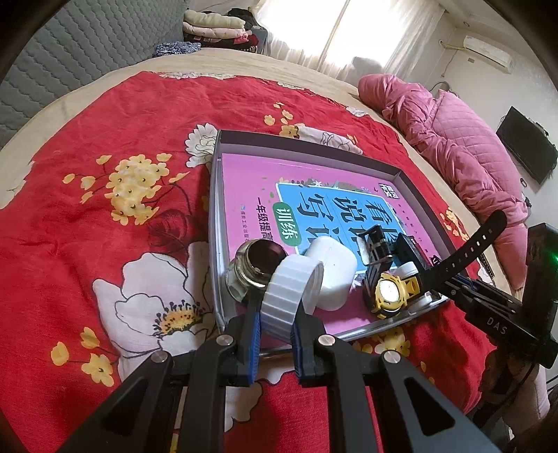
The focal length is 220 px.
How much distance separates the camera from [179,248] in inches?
5.81

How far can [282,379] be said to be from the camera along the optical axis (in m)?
0.117

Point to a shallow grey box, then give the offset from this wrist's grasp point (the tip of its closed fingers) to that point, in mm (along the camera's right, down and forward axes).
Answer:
(307, 146), offset (41, -161, 127)

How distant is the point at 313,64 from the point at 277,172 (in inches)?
107.31

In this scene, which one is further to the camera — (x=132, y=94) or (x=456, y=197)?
(x=456, y=197)

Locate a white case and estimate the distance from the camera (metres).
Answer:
(334, 275), 0.151 metres

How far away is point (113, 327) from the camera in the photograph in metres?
0.087

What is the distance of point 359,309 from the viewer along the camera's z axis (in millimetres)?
163

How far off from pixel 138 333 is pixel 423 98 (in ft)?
3.896

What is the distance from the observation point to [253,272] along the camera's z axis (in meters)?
0.120

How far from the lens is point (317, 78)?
3.162 feet

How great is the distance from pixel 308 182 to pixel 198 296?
0.180 m

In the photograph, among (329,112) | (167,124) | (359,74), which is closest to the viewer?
(167,124)

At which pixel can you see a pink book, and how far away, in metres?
(251,184), 0.213 metres

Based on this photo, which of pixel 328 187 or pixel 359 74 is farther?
pixel 359 74

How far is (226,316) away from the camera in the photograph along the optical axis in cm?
12.9

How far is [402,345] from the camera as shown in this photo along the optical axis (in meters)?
0.164

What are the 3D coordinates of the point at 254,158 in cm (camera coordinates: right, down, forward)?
(-2.6, -10.3, 24.2)

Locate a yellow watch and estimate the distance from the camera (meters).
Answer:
(390, 289), 0.164 meters

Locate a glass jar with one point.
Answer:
(254,268)

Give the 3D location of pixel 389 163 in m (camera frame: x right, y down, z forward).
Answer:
(0.244, -0.175, 0.394)

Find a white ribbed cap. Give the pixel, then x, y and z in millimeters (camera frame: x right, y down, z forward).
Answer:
(289,296), at (6, 24, 98)

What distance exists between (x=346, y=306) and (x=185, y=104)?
1.258ft
